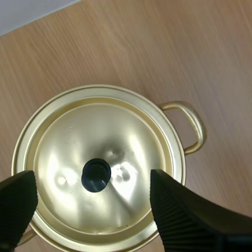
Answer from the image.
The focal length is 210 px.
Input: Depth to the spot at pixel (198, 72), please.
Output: Estimated at 27.6 centimetres.
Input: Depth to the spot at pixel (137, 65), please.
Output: Estimated at 27.0 centimetres.
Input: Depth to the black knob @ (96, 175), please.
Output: Estimated at 16.5 centimetres.
